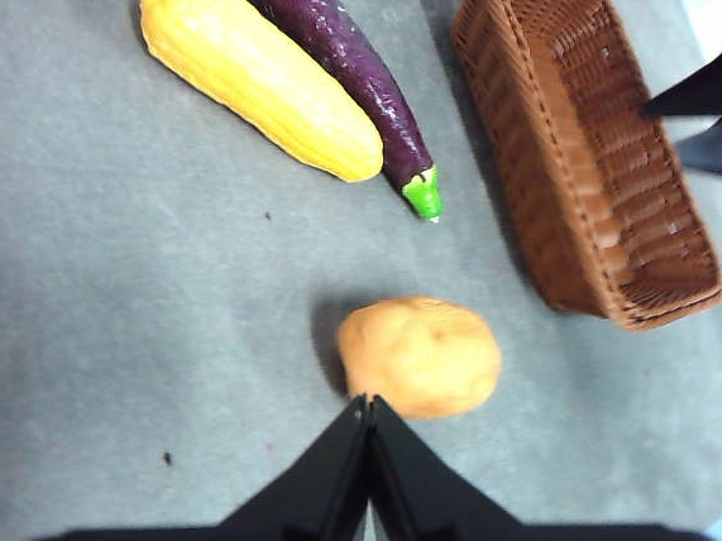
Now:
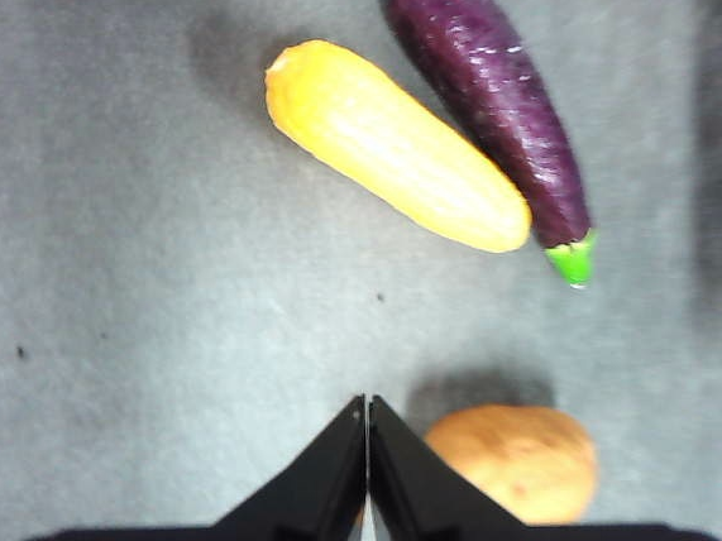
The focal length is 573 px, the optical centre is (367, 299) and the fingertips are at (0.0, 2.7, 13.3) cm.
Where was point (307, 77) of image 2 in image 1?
out of view
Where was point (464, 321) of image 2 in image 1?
[347, 247]
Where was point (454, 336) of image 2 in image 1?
[341, 260]
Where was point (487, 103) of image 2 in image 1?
[329, 45]
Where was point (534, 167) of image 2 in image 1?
[376, 103]
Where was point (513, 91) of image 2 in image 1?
[348, 36]
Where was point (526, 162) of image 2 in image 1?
[370, 98]
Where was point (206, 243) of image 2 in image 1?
[89, 142]
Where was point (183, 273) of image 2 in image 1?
[68, 165]
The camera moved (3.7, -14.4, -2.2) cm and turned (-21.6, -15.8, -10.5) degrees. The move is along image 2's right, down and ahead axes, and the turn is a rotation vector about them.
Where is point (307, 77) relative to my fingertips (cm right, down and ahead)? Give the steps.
Match in image 1: out of view, so can't triangulate
Estimated depth ~ 21.2 cm
Right of the camera = (x - centre x) * depth / focal length = (307 - 367) * 21.2 / 573 = -2.2 cm
Down from the camera = (y - centre y) * depth / focal length = (77 - 299) * 21.2 / 573 = -8.2 cm
From the fingertips = (right, down, depth) - fingertips = (-2.2, -8.2, 21.2) - (0.0, 2.7, 13.3) = (-2.2, -10.9, 7.9) cm
Between the fingers? no
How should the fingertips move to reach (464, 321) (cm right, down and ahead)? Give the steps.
Match in image 1: (347, 247)
Lens distortion: small
Without the rotation = (347, 247) rotated by (21.6, 15.8, 10.5) degrees = (550, 16)
Parallax in y = 16 - 321 = -305 px
Pixels from centre = 16 - 299 = -283 px
Depth = (focal length * move down - pixels from centre * move ahead) / parallax = (573 * (-14.4) - (-283) * (-2.2)) / (-305) = (-8251.2 - 622.6) / (-305) = -8873.8 / (-305) = 29.1 cm
Right of the camera = (x - centre x) * depth / focal length = (464 - 367) * 29.1 / 573 = 4.9 cm
Down from the camera = (y - centre y) * depth / focal length = (321 - 299) * 29.1 / 573 = 1.1 cm
From the fingertips = (right, down, depth) - fingertips = (4.9, 1.1, 29.1) - (0.0, 2.7, 13.3) = (4.9, -1.6, 15.8) cm
Between the fingers? no
